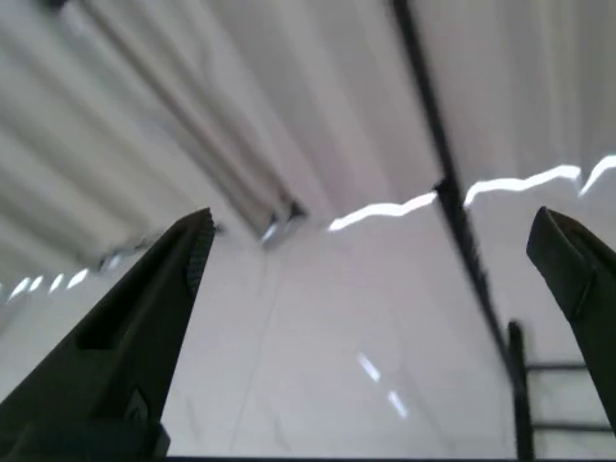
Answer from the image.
<question>What is the Euclidean distance between the spot at pixel (471, 140) and the spot at pixel (0, 157) (feet)?</question>
<answer>Estimated: 6.0 feet.</answer>
<question>Next, the distance between the spot at pixel (597, 84) and the spot at pixel (62, 48). Measure in feet.</question>
<answer>Roughly 5.1 feet in a straight line.</answer>
<question>Tell me how far into the scene the spot at pixel (267, 293) sits, measured from the camera. Measure in feet.</question>
<answer>5.3 feet.</answer>
<question>In the actual world, the spot at pixel (583, 198) is how far from the spot at pixel (267, 293) (feet)?</question>
<answer>roughly 3.7 feet</answer>
<question>Tell me how far into the scene the spot at pixel (583, 198) sits, measured from the camera. Measure in feet.</question>
<answer>Roughly 4.1 feet from the viewpoint.</answer>
